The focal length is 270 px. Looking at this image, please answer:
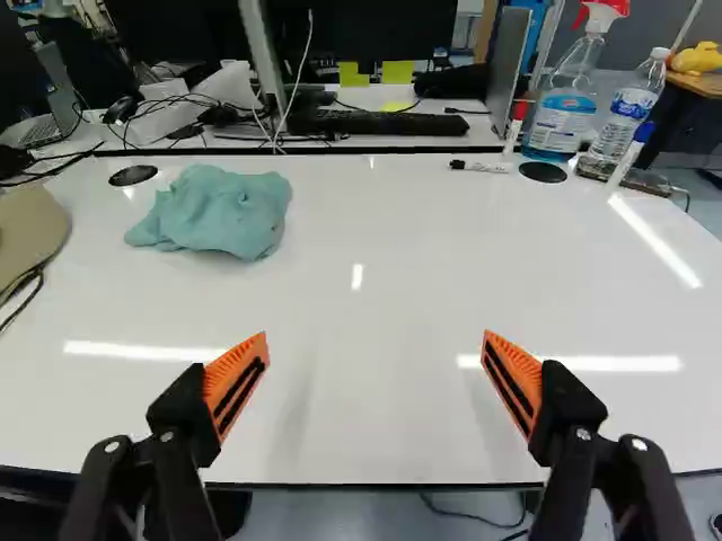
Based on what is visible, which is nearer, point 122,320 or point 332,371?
point 332,371

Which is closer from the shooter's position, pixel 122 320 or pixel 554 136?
pixel 122 320

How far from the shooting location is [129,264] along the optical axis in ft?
1.175

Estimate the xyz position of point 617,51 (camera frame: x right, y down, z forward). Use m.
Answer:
(1.434, -1.342, 1.494)

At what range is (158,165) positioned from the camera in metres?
0.565

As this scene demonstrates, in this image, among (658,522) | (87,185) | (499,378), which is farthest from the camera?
(87,185)

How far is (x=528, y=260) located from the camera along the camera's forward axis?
0.359 m

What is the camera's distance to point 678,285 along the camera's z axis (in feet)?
1.061

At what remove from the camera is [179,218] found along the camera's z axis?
0.360 metres

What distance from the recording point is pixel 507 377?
5.73 inches

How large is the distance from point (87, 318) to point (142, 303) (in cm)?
5.9

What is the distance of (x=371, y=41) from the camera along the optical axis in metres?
0.504

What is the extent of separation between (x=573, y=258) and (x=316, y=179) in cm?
44.4

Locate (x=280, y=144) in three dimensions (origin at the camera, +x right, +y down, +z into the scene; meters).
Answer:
(-0.212, -0.316, 0.622)

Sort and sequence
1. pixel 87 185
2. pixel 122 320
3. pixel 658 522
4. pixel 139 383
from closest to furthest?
pixel 658 522 → pixel 139 383 → pixel 122 320 → pixel 87 185

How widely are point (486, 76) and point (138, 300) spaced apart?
3.269 ft

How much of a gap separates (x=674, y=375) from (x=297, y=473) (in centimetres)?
34.8

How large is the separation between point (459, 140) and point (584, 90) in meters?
0.249

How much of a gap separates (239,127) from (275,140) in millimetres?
117

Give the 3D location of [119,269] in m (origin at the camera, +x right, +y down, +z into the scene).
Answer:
(-0.336, -0.014, 0.351)

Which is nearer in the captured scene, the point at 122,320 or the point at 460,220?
the point at 122,320

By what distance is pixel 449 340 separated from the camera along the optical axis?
0.277 metres

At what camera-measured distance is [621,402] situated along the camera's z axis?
0.752 feet
